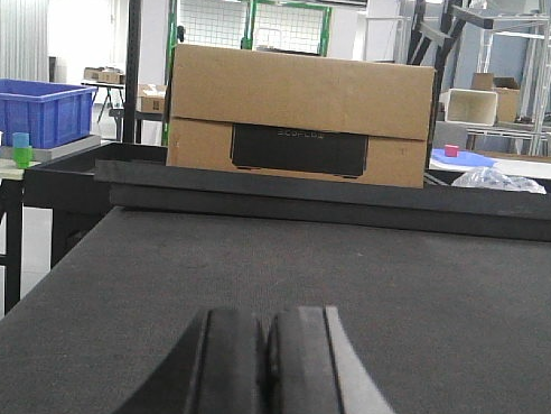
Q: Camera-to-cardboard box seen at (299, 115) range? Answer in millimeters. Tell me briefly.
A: About 948 millimeters from the camera.
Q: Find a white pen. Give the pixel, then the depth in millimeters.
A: The camera can't see the white pen from here.
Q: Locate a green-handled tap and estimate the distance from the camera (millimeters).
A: I can't tell, because I don't see any green-handled tap.
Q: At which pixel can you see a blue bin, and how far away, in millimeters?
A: (13, 113), 1406 millimeters
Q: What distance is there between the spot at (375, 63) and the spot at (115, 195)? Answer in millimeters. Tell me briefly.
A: Around 499 millimeters, point to point.
